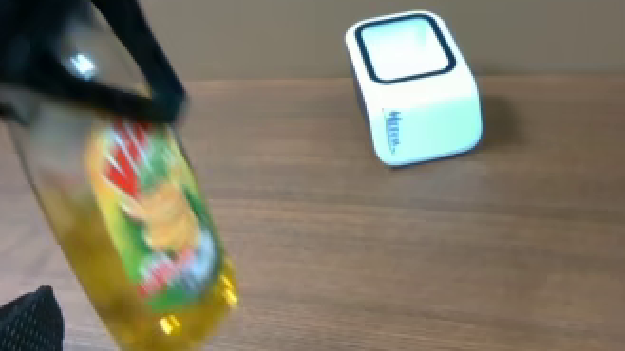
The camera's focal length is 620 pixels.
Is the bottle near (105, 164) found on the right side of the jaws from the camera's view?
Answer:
no
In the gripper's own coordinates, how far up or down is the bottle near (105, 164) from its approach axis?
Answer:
Move the gripper 41mm down.
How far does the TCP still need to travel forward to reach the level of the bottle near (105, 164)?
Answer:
117mm ahead.
